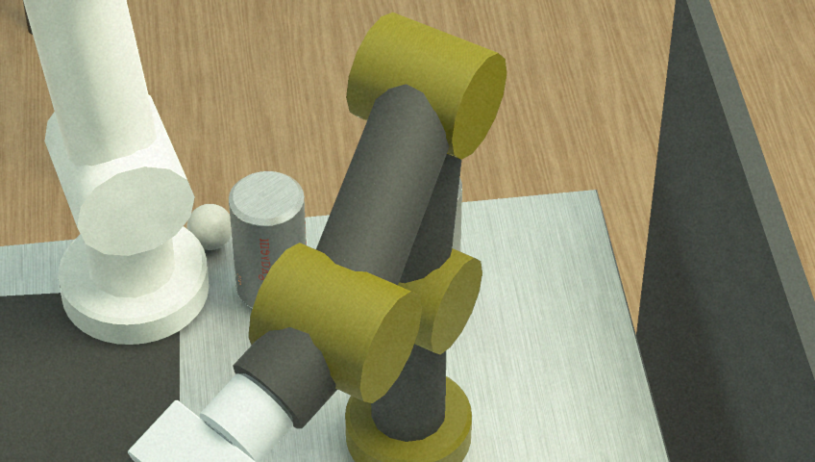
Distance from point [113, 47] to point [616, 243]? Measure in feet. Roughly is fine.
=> 5 feet.
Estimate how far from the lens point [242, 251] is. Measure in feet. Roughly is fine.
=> 6 feet.
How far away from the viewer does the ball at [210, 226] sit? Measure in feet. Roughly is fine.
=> 6 feet.
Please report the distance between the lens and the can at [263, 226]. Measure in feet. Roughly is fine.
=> 6 feet.
